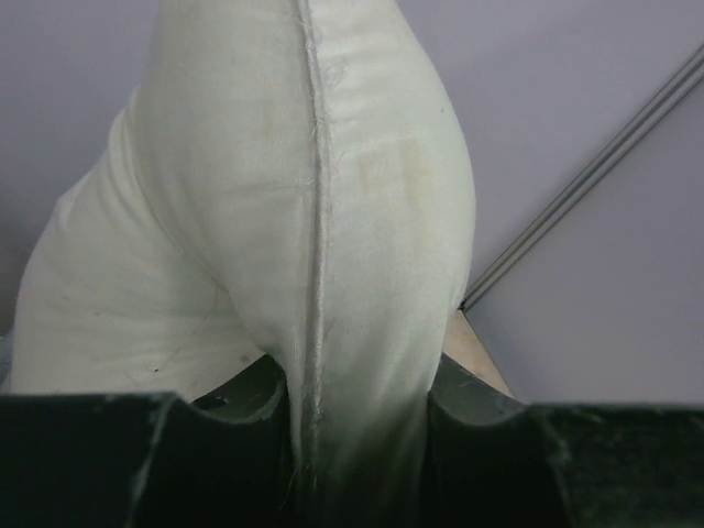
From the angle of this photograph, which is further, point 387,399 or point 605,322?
point 605,322

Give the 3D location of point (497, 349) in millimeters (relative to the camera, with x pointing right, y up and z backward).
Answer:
(367, -210, -1014)

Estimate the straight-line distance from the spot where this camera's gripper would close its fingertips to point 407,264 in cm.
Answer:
6.6

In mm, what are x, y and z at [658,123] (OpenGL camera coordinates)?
(550, 239, -725)

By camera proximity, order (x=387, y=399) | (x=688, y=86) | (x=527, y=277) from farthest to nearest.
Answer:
1. (x=527, y=277)
2. (x=688, y=86)
3. (x=387, y=399)

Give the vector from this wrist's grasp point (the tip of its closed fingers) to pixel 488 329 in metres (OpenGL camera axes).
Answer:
(0.354, -0.148, -0.895)

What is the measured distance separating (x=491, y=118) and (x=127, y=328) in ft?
1.977

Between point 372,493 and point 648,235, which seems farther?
point 648,235

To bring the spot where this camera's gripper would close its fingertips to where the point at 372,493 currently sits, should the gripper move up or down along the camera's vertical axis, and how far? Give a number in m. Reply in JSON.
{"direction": "down", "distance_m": 0.026}

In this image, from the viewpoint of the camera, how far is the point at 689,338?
700mm

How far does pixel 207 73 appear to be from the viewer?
101 mm

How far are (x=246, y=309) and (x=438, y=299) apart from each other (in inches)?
1.68

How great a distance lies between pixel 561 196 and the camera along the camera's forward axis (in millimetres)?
867

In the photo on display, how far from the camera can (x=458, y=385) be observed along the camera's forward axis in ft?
0.269

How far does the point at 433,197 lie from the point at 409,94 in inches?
1.02

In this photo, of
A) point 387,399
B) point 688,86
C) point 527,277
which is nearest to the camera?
point 387,399

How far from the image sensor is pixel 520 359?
3.188ft

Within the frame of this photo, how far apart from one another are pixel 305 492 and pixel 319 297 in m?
0.038

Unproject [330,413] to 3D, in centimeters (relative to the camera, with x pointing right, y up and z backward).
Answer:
(-0.3, -2.9, -8.3)

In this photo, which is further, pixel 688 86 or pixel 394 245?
pixel 688 86

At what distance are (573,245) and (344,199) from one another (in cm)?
90.5

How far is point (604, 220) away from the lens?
0.807 m

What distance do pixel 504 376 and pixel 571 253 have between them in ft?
1.031

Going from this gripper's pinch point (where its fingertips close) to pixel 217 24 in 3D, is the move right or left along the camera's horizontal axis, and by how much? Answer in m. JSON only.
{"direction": "left", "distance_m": 0.031}

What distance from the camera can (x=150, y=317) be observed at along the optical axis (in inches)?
5.58

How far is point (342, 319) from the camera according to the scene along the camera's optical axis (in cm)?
8.4

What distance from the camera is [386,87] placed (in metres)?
0.097
